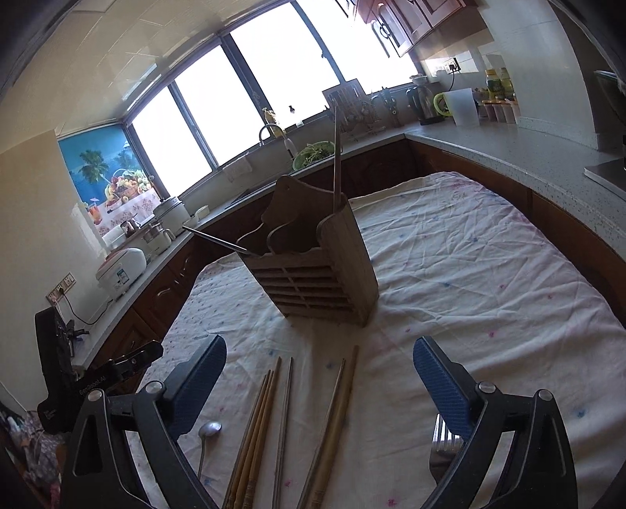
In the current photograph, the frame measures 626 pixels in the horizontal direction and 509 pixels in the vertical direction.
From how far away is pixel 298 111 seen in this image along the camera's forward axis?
160.7cm

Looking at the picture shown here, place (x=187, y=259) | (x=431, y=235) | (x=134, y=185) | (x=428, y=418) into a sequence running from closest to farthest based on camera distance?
(x=428, y=418) < (x=431, y=235) < (x=187, y=259) < (x=134, y=185)

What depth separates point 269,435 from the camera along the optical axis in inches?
8.29

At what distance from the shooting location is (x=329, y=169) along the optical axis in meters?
1.201

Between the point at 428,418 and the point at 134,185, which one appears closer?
the point at 428,418

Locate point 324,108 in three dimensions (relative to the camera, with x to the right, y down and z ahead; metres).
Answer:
(0.054, -1.229, 1.550)

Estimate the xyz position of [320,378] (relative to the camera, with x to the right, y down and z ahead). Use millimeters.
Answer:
(3, 122, 249)

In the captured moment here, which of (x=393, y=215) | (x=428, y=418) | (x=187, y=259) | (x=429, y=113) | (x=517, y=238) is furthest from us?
(x=187, y=259)

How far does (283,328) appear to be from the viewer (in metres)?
0.347

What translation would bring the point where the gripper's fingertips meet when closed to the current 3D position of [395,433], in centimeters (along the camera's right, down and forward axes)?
(6.6, 10.5, 3.5)

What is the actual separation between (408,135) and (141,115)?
2.509m

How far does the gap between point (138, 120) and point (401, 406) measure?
2919 millimetres

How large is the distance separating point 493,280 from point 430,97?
48.54 inches

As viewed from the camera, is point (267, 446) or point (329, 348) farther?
point (329, 348)

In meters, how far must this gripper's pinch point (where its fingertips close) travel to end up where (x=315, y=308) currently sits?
0.182

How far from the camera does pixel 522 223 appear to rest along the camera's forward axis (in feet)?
0.881

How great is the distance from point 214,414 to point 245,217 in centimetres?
127.7

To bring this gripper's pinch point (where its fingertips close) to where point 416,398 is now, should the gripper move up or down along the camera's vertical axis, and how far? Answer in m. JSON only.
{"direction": "down", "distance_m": 0.081}

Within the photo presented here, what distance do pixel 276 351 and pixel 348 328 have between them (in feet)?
0.342

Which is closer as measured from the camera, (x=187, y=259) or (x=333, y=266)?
(x=333, y=266)

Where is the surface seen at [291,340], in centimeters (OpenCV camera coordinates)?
(-3.7, 9.8, 32.1)

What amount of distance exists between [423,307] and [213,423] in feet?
0.987

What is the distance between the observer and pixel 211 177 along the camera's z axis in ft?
5.896

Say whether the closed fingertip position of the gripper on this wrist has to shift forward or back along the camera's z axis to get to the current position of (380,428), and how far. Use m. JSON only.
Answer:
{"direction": "forward", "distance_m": 0.045}

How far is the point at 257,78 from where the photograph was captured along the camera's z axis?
4.839 feet

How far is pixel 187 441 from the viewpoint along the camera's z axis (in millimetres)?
227

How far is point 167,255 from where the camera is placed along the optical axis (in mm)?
1242
